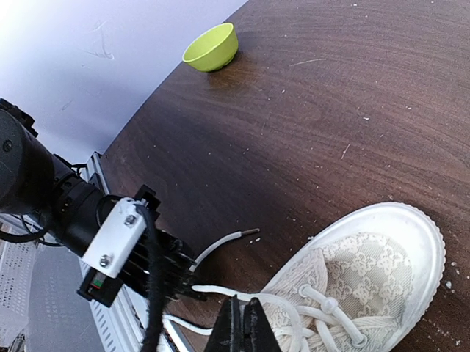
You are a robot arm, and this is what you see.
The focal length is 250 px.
**Question:** Would the sneaker survive a crop that discards the right half of the image?
(A) yes
(B) no
**Answer:** B

**Question:** Suppose a hand presses on the camera-view left side of the sneaker and shoves it sideways; will the sneaker go away from the gripper or toward the gripper?
(A) away from the gripper
(B) toward the gripper
**Answer:** A

